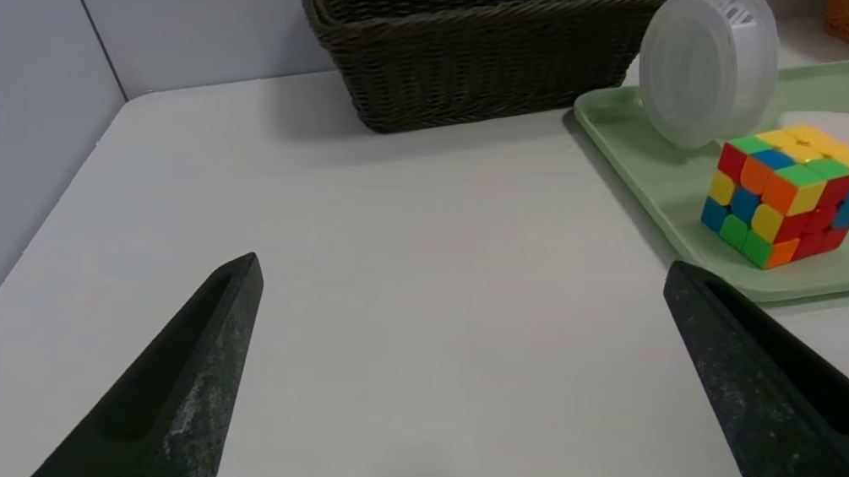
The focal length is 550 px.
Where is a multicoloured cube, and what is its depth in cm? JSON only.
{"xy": [796, 180], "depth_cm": 27.5}
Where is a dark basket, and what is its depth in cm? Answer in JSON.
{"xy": [454, 51], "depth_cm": 41.1}
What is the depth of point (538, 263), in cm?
32.9
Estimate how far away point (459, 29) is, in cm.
39.3
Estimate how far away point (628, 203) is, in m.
0.368
